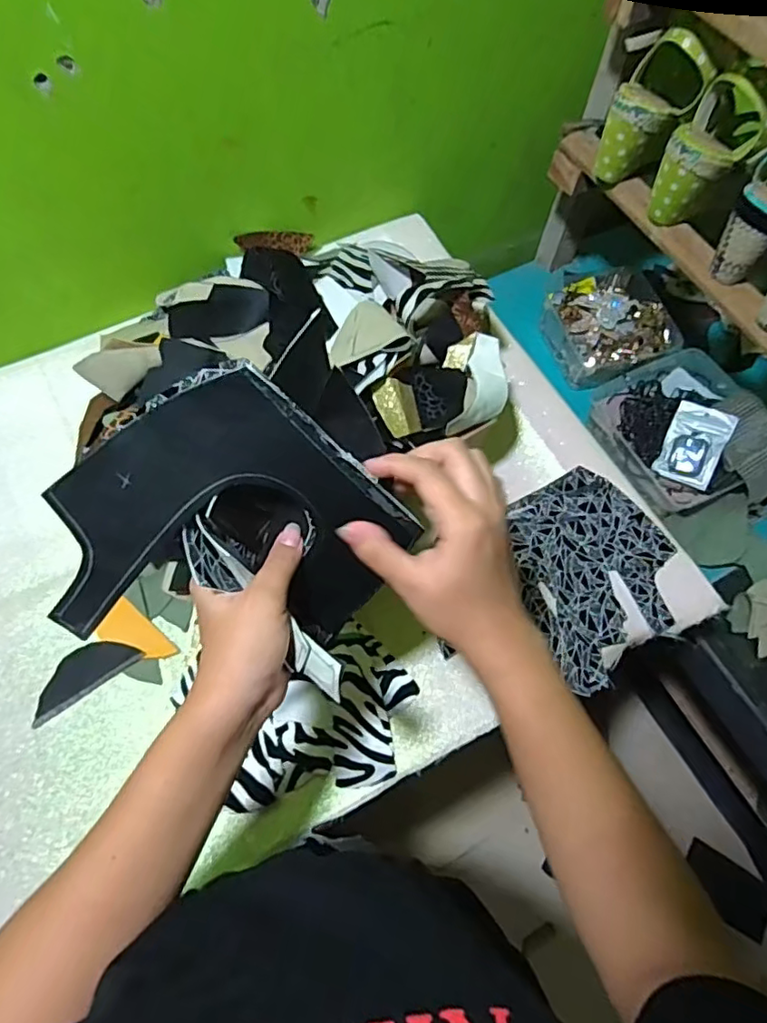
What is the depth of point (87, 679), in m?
0.556
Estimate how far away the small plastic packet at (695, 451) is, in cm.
75.7
